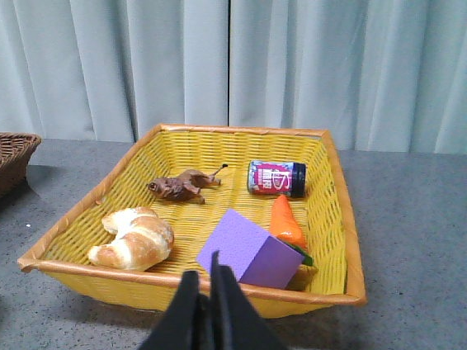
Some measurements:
length (the purple-labelled can) - 7.6 cm
the purple-labelled can span across - 4.2 cm
Euclidean distance the purple block at (261, 260) to the yellow basket at (171, 148) - 36.4 cm
the purple-labelled can at (267, 177) ↔ the croissant at (143, 243) distance - 22.1 cm
